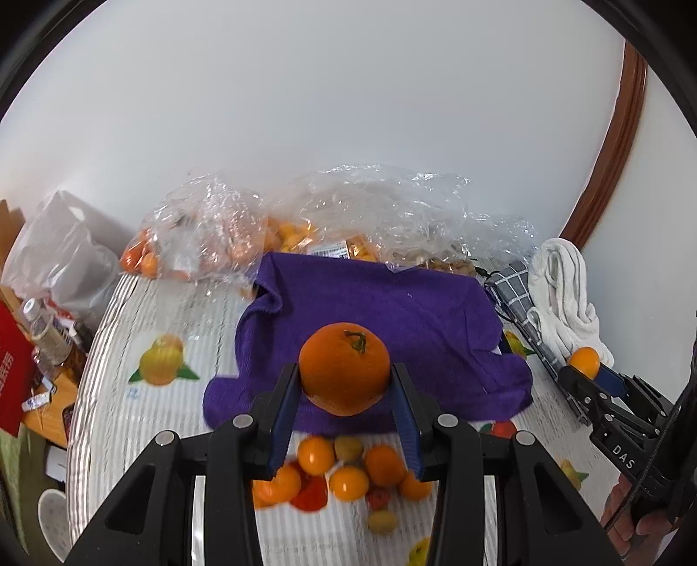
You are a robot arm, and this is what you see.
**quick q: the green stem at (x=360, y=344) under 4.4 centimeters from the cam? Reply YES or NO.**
NO

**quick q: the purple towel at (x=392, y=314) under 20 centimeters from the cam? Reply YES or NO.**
NO

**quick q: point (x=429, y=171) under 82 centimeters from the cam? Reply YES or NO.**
YES

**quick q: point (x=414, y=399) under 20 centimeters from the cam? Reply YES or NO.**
YES

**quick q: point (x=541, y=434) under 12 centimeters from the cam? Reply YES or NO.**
NO

